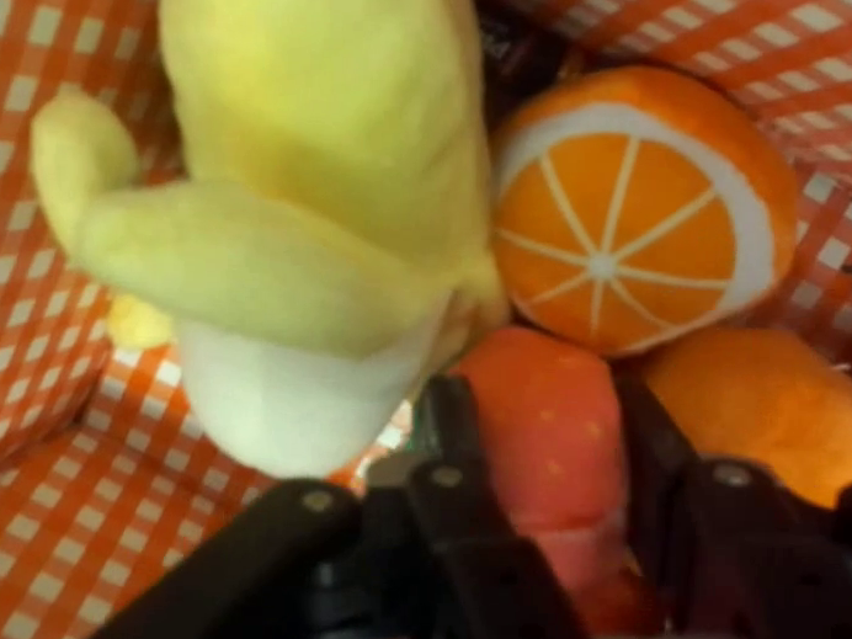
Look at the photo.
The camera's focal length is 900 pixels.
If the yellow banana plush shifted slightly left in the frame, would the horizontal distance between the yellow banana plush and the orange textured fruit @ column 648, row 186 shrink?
No
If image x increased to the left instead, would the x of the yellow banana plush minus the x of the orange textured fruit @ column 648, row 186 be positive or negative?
Positive
